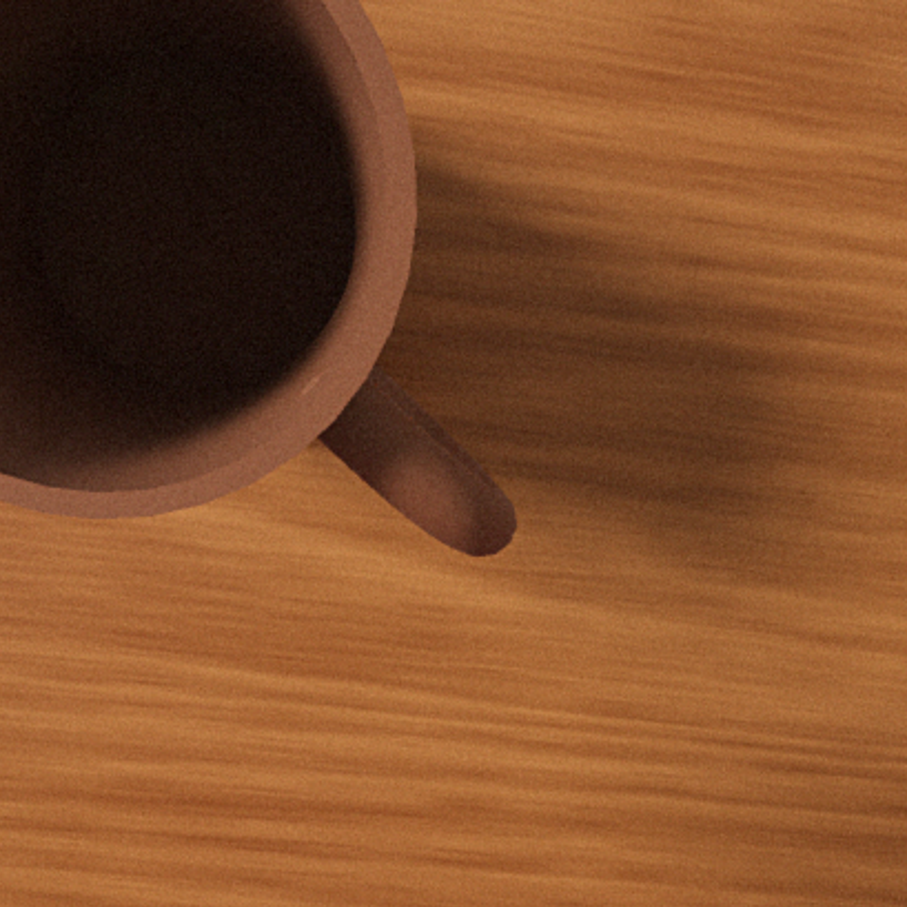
Q: What's the move from fingertips to the surface at (362, 41), per gripper axis (cm)? Just the number. Positive means left and up and forward.
A: (+1, +7, +3)
Q: What is the fingertip distance to the mug at (103, 245) (cm)? Just the number.
A: 14
Q: Which way, and how far, should the hand shift sideways to be centered on the surface at (839, 626) (cm)? Just the number. Positive means left.
A: -10
Q: Estimate how far from the lens the surface at (839, 626) is. Use cm. Just the number.
A: 23
